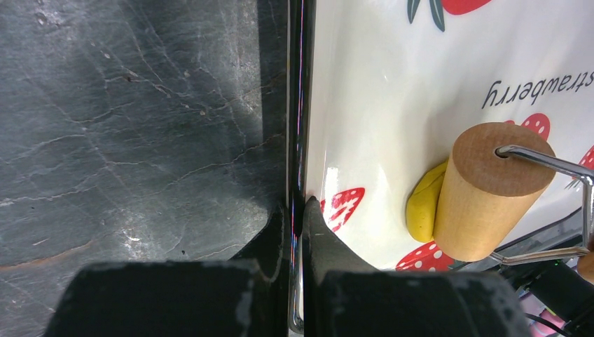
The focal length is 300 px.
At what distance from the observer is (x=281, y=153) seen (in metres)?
0.13

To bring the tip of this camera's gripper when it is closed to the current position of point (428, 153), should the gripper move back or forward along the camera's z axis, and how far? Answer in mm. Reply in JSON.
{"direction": "forward", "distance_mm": 27}

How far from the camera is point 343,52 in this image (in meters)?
0.12

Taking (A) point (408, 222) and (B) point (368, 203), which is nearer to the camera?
(B) point (368, 203)

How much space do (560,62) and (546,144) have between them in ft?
0.29

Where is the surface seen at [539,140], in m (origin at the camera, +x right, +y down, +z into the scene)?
(0.104, -0.013, 0.132)

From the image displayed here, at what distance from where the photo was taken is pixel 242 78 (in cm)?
10.7

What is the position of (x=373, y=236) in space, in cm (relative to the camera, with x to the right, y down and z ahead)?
(4.7, 4.4, 20.2)

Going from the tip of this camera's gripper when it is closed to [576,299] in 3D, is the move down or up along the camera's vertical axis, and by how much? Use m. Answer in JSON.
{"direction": "down", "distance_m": 0.147}

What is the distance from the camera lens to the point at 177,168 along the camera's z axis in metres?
0.12

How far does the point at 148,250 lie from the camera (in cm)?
13.2

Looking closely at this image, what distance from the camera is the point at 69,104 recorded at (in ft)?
0.29

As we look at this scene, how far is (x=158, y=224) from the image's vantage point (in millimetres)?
126

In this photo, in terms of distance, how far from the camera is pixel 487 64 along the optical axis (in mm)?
156

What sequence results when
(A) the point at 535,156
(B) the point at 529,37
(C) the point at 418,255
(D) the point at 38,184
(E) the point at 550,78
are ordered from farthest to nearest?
1. (C) the point at 418,255
2. (E) the point at 550,78
3. (B) the point at 529,37
4. (A) the point at 535,156
5. (D) the point at 38,184

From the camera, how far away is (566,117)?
224 mm

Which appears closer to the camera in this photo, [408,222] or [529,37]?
[529,37]

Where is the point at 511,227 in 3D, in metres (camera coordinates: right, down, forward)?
(0.107, 0.030, 0.154)

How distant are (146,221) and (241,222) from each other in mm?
41

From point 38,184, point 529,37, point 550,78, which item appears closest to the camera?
point 38,184

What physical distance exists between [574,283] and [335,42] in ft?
1.59

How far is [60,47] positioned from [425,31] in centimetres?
12.9

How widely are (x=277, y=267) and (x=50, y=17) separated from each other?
0.281 feet

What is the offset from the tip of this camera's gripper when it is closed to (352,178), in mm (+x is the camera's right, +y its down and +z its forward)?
(29, -14, 12)

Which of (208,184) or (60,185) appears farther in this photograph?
(208,184)

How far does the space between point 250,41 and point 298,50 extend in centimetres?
1.8

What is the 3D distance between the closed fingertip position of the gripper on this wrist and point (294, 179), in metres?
0.02
